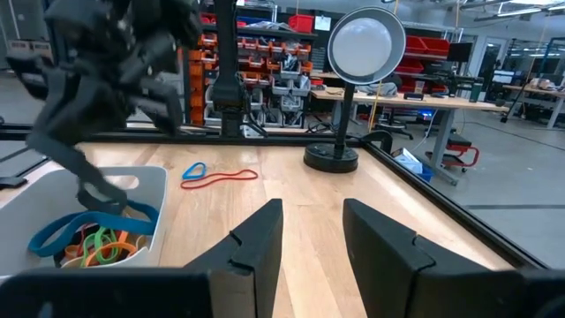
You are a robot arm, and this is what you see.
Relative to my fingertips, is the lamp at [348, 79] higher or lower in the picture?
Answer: higher
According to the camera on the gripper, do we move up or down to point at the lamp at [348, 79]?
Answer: up
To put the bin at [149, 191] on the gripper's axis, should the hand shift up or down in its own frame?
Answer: down
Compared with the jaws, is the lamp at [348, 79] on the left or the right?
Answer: right
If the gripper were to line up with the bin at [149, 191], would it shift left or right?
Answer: left
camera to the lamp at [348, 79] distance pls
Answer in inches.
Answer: 19.8
